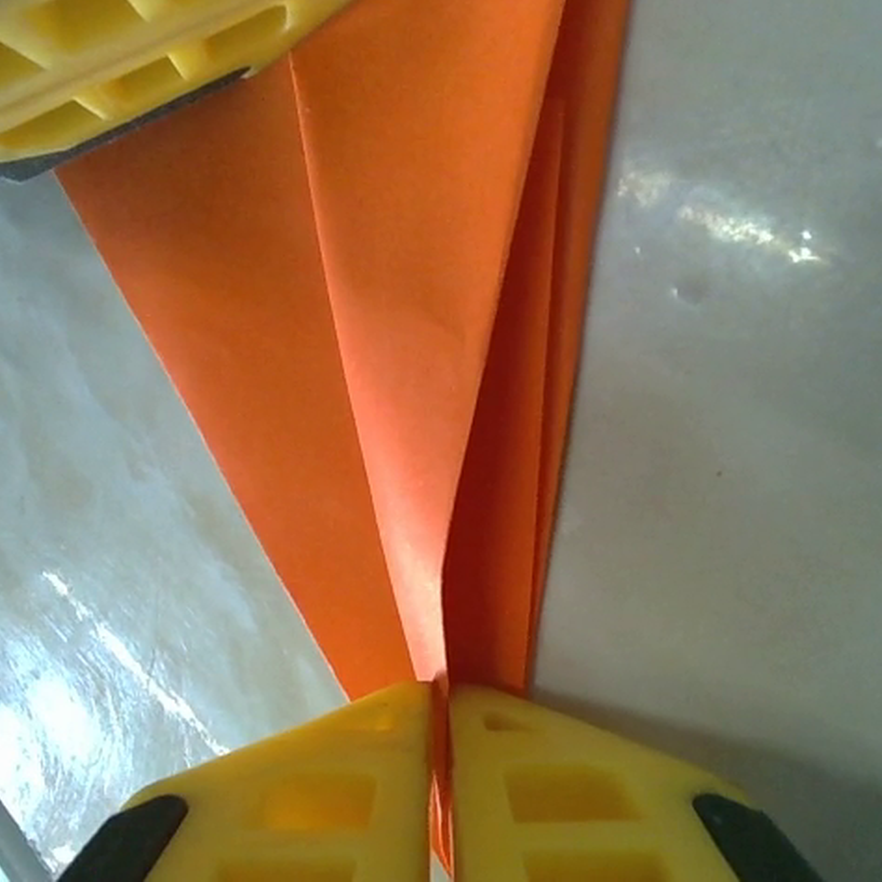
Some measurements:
I need the approach-axis distance from the fingertips to the folded layers near (402, 268). Use a full sentence. To be level with the folded layers near (402, 268), the gripper must still advance 16 millimetres.
How far above or below the gripper's pointing line does the folded layers near (402, 268) sit in the in-hand camera? Use a full sentence. Looking through the wrist camera, the vertical separation between the gripper's forward line and the folded layers near (402, 268) is 54 millimetres up.
